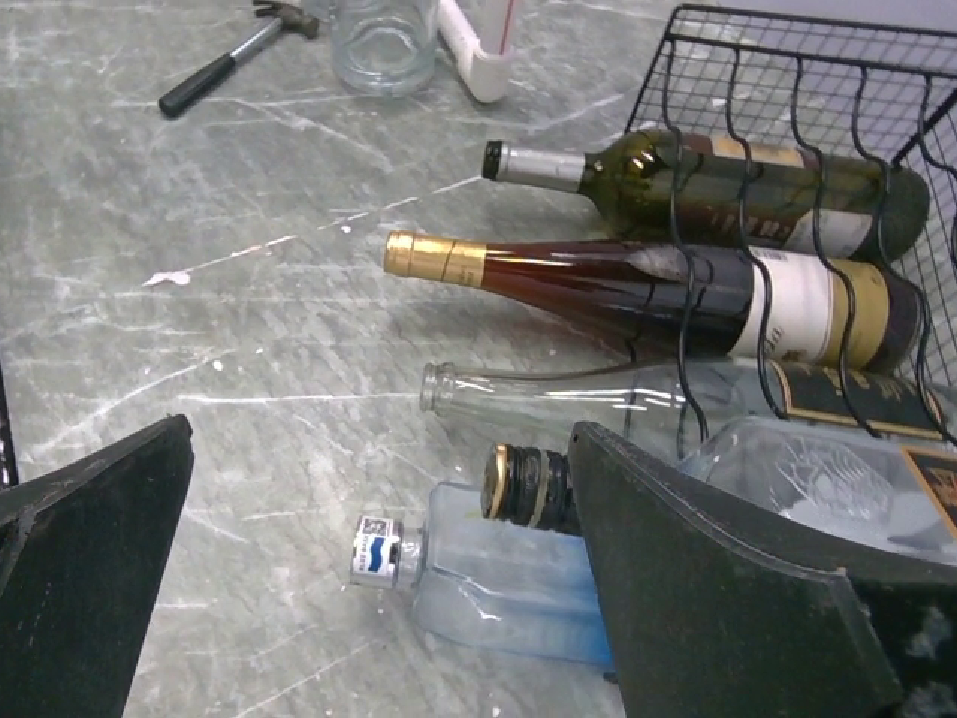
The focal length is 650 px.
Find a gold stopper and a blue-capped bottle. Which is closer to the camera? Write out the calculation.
Gold stopper: pixel (428, 258), depth ~ 40.5 cm
Blue-capped bottle: pixel (494, 576), depth ~ 29.4 cm
Compare the depths: 29.4 < 40.5
Answer: blue-capped bottle
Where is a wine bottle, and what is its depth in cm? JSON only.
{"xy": [621, 175], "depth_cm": 44.2}
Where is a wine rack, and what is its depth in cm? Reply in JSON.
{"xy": [894, 96], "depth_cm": 53.4}
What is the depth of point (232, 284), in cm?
46.5
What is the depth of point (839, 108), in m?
0.569
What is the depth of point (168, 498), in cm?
13.7
